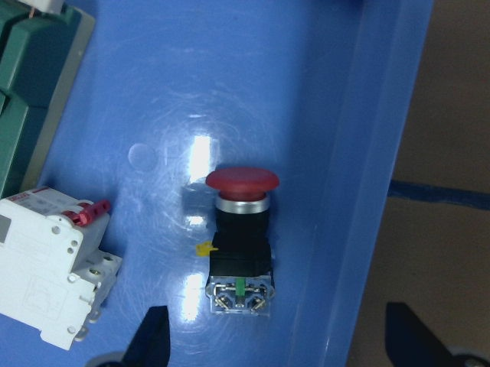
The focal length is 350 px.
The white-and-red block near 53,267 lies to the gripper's left.
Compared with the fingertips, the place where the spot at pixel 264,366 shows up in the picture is lower.
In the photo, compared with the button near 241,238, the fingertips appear lower.
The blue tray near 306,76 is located 5 in from the end effector's fingertips.
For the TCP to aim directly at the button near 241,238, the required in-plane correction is 1 in to the left and 1 in up.
